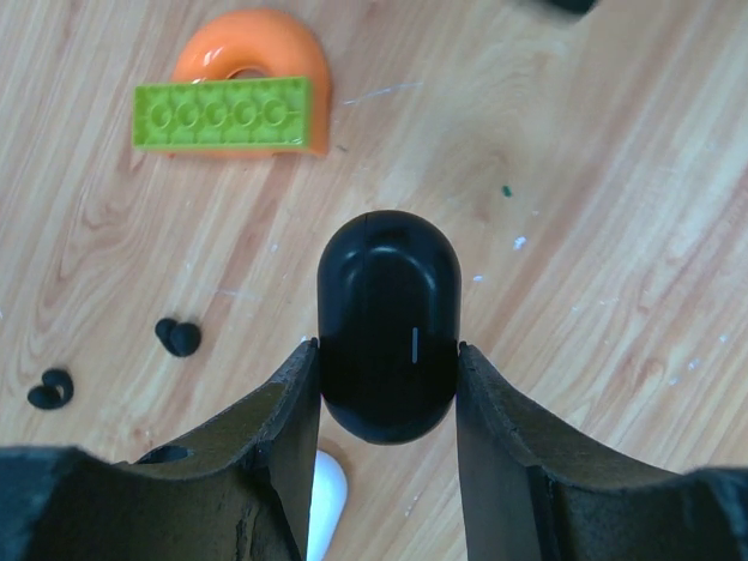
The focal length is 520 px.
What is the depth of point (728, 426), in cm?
22.7
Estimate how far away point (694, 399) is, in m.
0.230
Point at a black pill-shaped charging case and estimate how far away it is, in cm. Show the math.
Position in the image: (388, 275)
Edges: (388, 211), (388, 444)
Apparent size = 444 − 211 = 233 px
True size ≈ 6.3 cm
Distance from the camera = focal length × true size / apparent size = 520 × 6.3 / 233 = 14.1 cm
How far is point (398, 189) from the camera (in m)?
0.263
